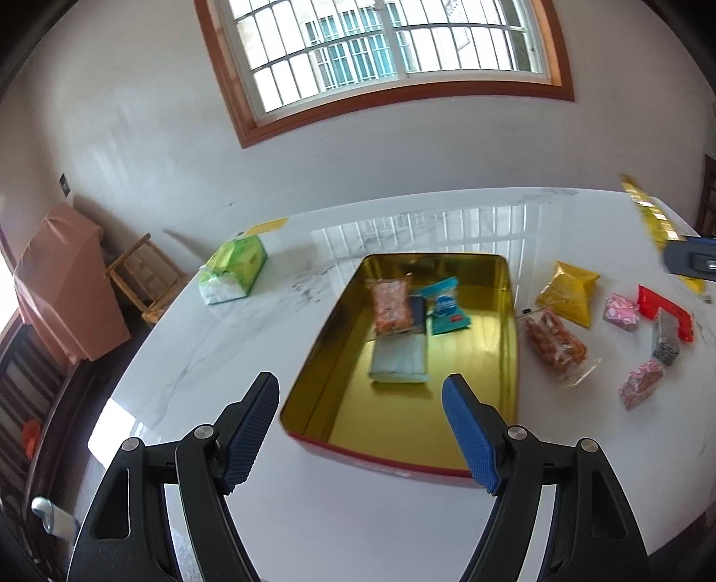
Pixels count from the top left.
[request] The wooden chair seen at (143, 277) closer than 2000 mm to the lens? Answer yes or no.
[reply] yes
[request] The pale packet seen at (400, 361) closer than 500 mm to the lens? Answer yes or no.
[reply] yes
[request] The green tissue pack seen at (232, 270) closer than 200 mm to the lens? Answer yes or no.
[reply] no
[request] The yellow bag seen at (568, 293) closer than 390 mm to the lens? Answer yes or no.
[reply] yes
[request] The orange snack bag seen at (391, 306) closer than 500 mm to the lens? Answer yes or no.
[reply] yes
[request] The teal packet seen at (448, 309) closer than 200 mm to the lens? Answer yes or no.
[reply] no
